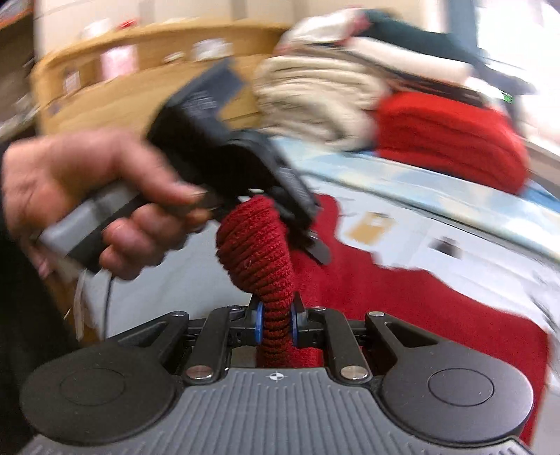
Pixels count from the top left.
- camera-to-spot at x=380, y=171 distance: 767 millimeters
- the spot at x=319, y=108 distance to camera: 887 millimeters
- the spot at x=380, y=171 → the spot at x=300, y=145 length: 370 millimeters
